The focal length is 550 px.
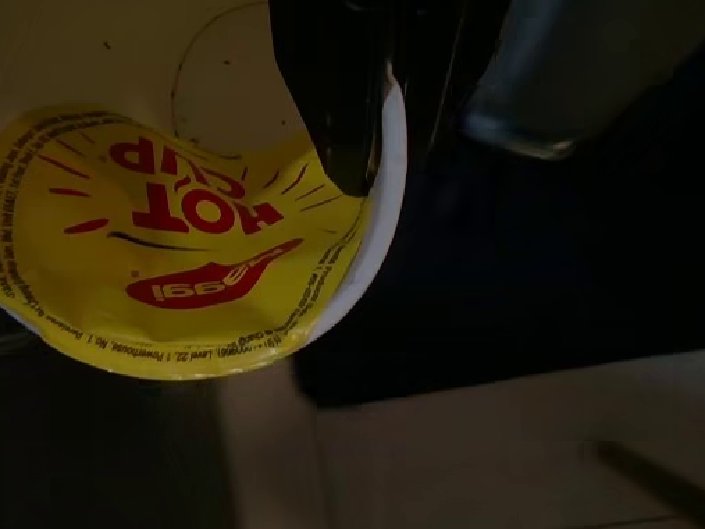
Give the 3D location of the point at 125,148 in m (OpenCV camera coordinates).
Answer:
(-0.056, -0.028, 0.131)

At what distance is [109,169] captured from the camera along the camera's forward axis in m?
0.124

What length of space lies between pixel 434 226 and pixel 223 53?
475mm

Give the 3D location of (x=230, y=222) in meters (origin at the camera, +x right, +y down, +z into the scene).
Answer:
(-0.030, -0.010, 0.132)

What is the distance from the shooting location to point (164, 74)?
14.8cm

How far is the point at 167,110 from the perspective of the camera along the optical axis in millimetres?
152

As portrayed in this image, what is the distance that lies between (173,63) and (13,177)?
63mm

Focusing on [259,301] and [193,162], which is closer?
[259,301]

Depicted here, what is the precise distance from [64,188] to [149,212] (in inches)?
0.75

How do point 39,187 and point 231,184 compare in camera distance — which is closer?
point 39,187

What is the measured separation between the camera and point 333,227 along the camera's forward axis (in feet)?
0.395

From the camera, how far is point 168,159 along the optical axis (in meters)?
0.137

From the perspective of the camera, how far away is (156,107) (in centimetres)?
15.0

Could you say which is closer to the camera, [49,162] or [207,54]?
[49,162]

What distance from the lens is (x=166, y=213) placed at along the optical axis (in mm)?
126

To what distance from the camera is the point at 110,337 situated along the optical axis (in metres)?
0.089

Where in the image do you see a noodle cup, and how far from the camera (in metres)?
(150,144), 0.136 metres

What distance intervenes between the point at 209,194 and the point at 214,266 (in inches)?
1.04
